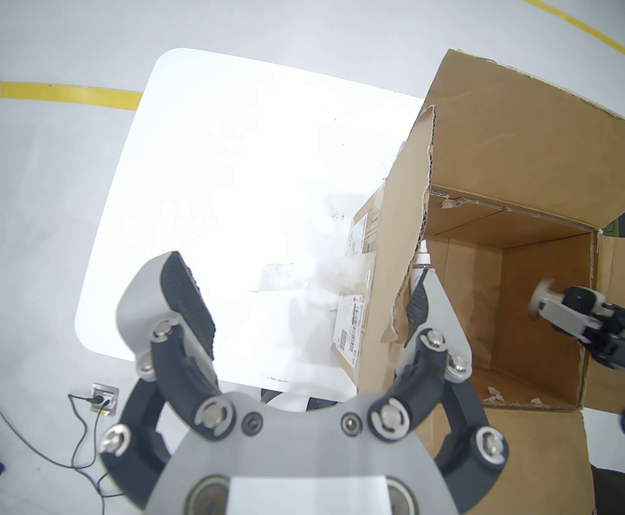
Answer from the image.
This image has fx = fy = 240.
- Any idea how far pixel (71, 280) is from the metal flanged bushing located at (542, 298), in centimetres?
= 145.4
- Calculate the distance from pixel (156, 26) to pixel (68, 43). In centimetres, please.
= 48.3
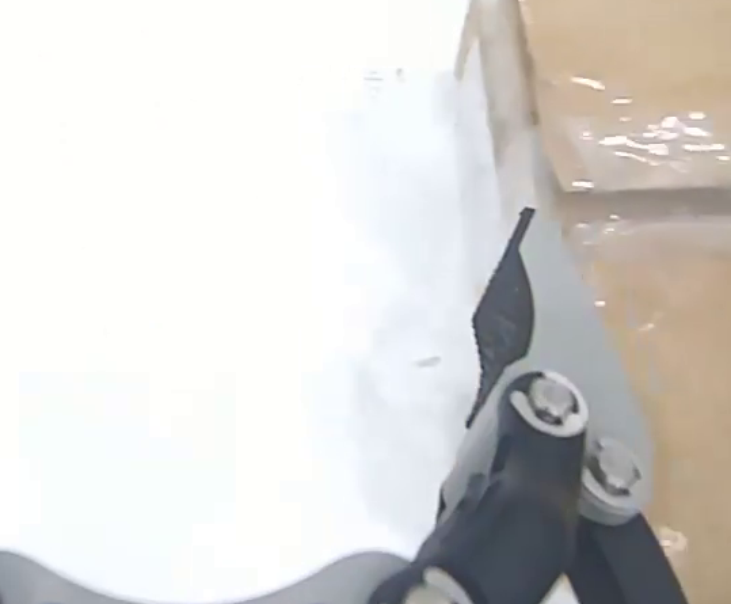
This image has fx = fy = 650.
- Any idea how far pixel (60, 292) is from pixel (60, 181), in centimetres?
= 7.4
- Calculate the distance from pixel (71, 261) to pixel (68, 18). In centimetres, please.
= 17.4
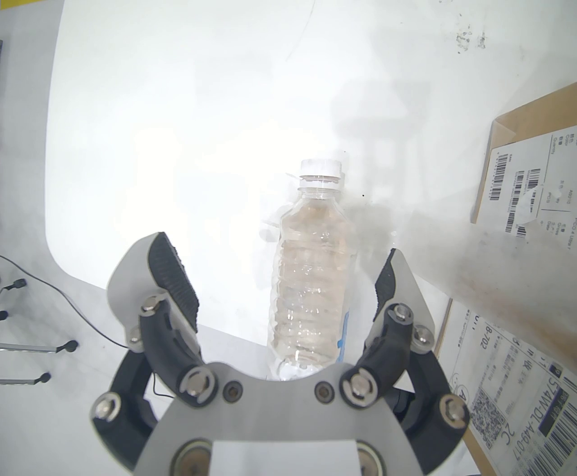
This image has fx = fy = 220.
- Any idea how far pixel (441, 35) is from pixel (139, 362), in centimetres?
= 28.1
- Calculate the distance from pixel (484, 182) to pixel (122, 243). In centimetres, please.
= 35.4
